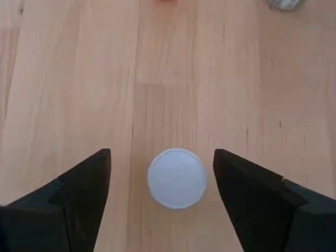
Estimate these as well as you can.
sideways alignment to the bottle at [177, 178] (centimeters; count left as positive): -0.4
